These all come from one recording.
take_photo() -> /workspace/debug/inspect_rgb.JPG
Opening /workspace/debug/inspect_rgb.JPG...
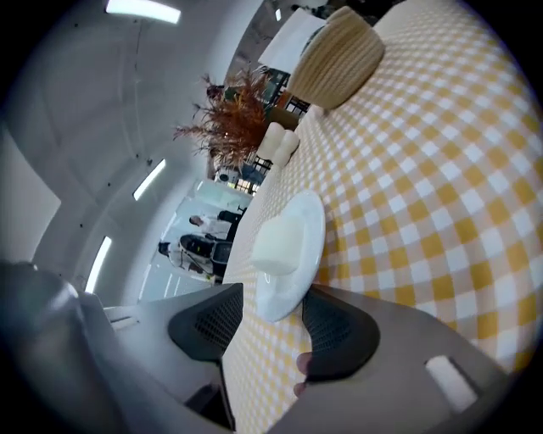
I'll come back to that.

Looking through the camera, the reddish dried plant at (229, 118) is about 20.9 cm away.
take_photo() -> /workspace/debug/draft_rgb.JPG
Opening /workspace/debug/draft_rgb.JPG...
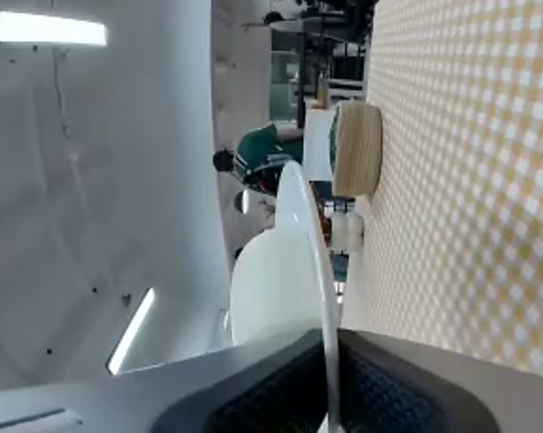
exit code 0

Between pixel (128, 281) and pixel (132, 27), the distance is 356.2 cm.
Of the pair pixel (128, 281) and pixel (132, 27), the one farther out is pixel (128, 281).
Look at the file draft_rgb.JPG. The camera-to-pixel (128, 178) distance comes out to 404.4 cm.
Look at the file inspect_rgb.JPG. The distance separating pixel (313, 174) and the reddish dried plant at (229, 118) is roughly 19.9 cm.
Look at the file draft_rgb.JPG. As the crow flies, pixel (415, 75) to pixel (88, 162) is 399.6 cm.
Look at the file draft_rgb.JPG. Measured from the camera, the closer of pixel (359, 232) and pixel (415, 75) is pixel (415, 75).
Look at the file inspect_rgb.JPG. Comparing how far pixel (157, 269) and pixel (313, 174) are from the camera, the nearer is pixel (313, 174).
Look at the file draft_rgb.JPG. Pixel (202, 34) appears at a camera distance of 310.0 cm.
